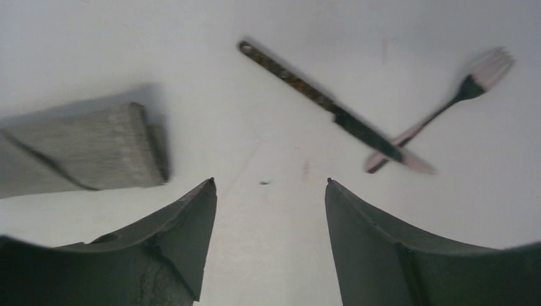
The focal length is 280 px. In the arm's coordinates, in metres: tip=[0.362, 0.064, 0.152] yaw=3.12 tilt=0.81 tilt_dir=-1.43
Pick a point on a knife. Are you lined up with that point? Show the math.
Knife: pixel (346, 120)
Where the gripper would land, going straight down: (292, 156)
Gap right in the image ≈ 0.054 m
Gap up in the image ≈ 0.037 m
Image right, in the arm's axes = (cos(yaw), sin(yaw)) = (cos(3.12), sin(3.12)) = (-1.000, 0.022)
Image up, in the arm's axes = (-sin(yaw), cos(yaw)) = (-0.022, -1.000)
Move = gap right * image right + gap up * image up = 0.054 * (-1.000, 0.022) + 0.037 * (-0.022, -1.000) = (-0.055, -0.036) m
Target = tip + move = (0.362, 0.064) + (-0.055, -0.036) = (0.307, 0.028) m
Distance to move = sqrt((-0.055)^2 + (-0.036)^2) = 0.066 m
Lined up (within 0.02 m)? 0.066 >= 0.02, so no
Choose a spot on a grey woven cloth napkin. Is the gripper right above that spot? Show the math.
Grey woven cloth napkin: pixel (94, 151)
Where the gripper would land, going straight down: (292, 156)
Gap right in the image ≈ -0.212 m
Gap up in the image ≈ 0.003 m
Image right, in the arm's axes = (cos(yaw), sin(yaw)) = (cos(3.12), sin(3.12)) = (-1.000, 0.022)
Image up, in the arm's axes = (-sin(yaw), cos(yaw)) = (-0.022, -1.000)
Move = gap right * image right + gap up * image up = -0.212 * (-1.000, 0.022) + 0.003 * (-0.022, -1.000) = (0.212, -0.008) m
Target = tip + move = (0.362, 0.064) + (0.212, -0.008) = (0.574, 0.056) m
Distance to move = sqrt(0.212^2 + (-0.008)^2) = 0.212 m
Lined up (within 0.02 m)? 0.212 >= 0.02, so no
